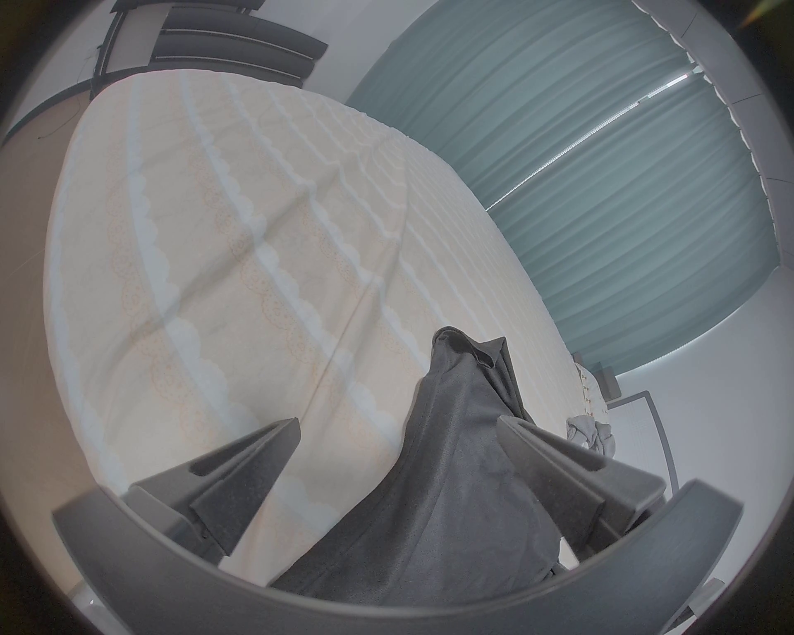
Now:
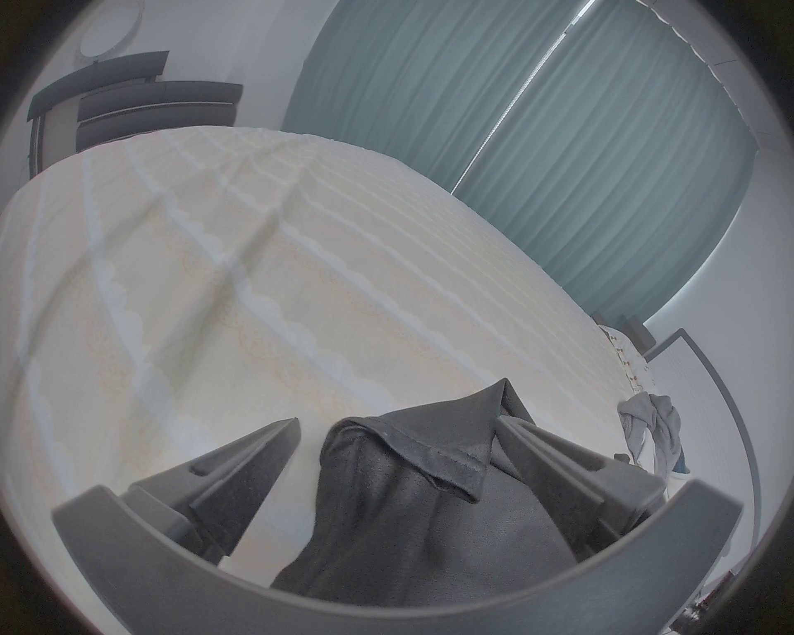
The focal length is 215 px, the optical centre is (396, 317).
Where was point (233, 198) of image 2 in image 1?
[376, 190]
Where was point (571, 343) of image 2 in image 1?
[544, 358]
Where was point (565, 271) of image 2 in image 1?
[561, 309]
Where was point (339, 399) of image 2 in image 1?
[439, 321]
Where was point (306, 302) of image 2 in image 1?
[424, 274]
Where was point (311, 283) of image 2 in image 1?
[425, 264]
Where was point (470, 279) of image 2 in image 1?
[490, 289]
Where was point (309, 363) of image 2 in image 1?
[429, 301]
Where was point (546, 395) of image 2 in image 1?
[519, 372]
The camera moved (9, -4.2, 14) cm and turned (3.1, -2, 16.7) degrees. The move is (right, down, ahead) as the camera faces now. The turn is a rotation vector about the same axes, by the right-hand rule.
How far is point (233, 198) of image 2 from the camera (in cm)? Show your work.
In image 1: (376, 190)
Lens distortion: too large to triangulate
Depth by eye ~ 16.3 cm
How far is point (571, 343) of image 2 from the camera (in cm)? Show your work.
In image 1: (544, 358)
Lens distortion: too large to triangulate
Depth by eye ~ 40.4 cm
